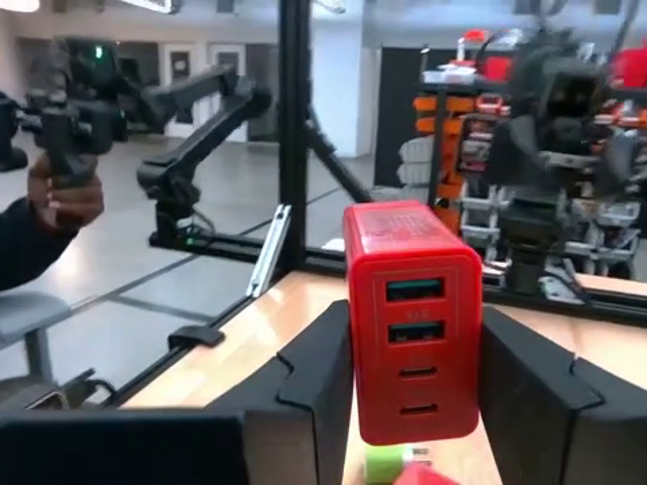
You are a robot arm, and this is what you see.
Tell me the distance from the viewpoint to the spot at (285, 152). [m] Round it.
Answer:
Looking through the camera, the spot at (285, 152) is about 0.7 m away.
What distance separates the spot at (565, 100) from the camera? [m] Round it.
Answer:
The spot at (565, 100) lies at roughly 0.4 m from the camera.
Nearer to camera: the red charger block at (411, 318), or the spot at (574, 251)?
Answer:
In the depth comparison of the red charger block at (411, 318) and the spot at (574, 251), the closer one is the red charger block at (411, 318).
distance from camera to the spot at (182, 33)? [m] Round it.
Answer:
The distance between the lens and the spot at (182, 33) is 4.8 m.
